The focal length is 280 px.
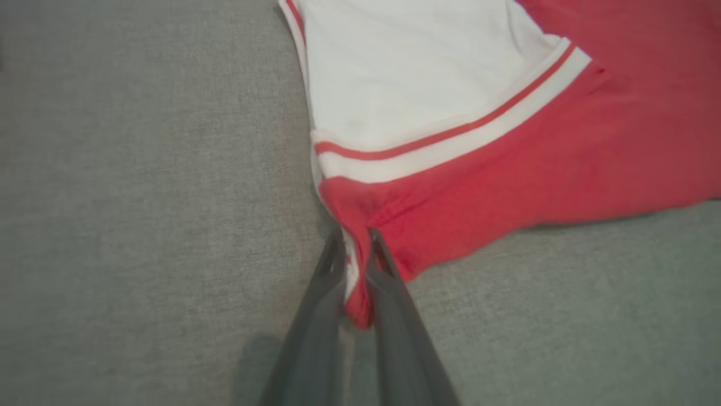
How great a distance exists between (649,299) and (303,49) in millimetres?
210

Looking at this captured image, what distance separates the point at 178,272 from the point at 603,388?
0.176 m

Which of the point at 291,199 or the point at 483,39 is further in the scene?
the point at 483,39

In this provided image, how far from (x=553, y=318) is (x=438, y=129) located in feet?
0.310

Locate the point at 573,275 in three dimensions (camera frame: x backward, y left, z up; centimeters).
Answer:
(-12.3, -9.6, -2.7)

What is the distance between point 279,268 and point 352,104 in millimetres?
76

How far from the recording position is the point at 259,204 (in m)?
0.107

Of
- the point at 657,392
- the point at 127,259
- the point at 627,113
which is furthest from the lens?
the point at 627,113

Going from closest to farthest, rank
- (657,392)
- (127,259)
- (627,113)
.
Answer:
(127,259) < (657,392) < (627,113)

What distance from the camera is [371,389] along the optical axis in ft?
0.306

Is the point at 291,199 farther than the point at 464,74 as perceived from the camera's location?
No

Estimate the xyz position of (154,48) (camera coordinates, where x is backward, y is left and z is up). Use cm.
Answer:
(-12.8, 9.9, 8.1)

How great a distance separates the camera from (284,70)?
134 millimetres

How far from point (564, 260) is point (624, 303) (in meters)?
0.038

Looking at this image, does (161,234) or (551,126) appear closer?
(161,234)

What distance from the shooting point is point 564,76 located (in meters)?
0.140

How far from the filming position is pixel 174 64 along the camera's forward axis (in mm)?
125

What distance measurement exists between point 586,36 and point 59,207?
10.88 inches

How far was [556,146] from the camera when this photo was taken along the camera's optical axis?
0.129m

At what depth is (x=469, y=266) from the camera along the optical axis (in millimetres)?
114

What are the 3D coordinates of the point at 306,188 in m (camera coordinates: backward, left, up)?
(-0.112, 0.022, 0.011)

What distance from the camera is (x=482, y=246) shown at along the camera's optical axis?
0.116m

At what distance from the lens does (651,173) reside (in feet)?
0.441
